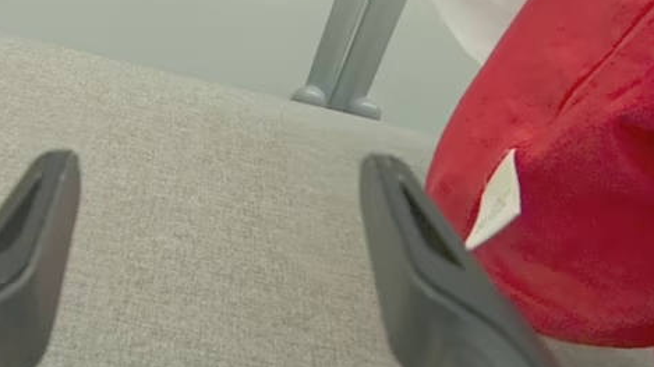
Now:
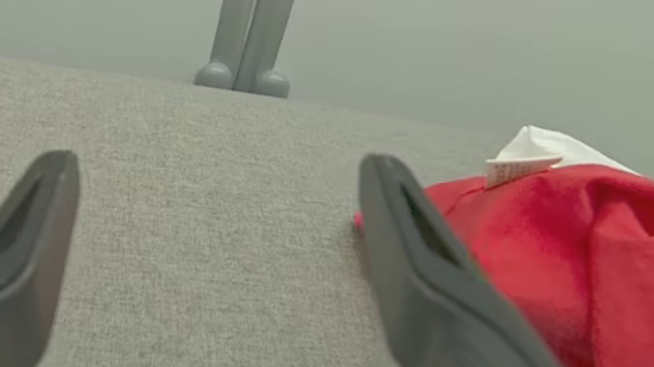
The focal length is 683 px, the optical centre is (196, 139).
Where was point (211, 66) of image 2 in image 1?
[307, 88]
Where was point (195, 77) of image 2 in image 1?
[292, 96]
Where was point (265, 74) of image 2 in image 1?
[358, 101]
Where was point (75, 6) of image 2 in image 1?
[185, 22]
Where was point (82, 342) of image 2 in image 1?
[223, 309]
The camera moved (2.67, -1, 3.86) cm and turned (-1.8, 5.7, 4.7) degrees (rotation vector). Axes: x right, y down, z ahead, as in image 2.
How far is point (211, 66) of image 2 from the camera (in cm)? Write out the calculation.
Match in image 1: (307, 88)
Lens distortion: small
With the camera's turn undone = (307, 88) rotated by (1.8, -5.7, -4.7) degrees = (233, 61)
Disparity in x = 233 − 211 = 22 px
Pixels from centre = 233 − 196 = 37 px
Depth = (focal length × move right − pixels from centre × move ahead) ÷ disparity = (683 × 2.67 − 37 × 3.86) ÷ 22 = (1823.61 − 142.82) ÷ 22 = 1680.79 ÷ 22 = 76.4 cm
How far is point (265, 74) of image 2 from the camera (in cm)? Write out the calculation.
Match in image 1: (358, 101)
Lens distortion: small
With the camera's turn undone = (358, 101) rotated by (1.8, -5.7, -4.7) degrees = (284, 70)
Disparity in x = 284 − 265 = 19 px
Pixels from centre = 284 − 196 = 88 px
Depth = (focal length × move right − pixels from centre × move ahead) ÷ disparity = (683 × 2.67 − 88 × 3.86) ÷ 19 = (1823.61 − 339.68) ÷ 19 = 1483.93 ÷ 19 = 78.1 cm
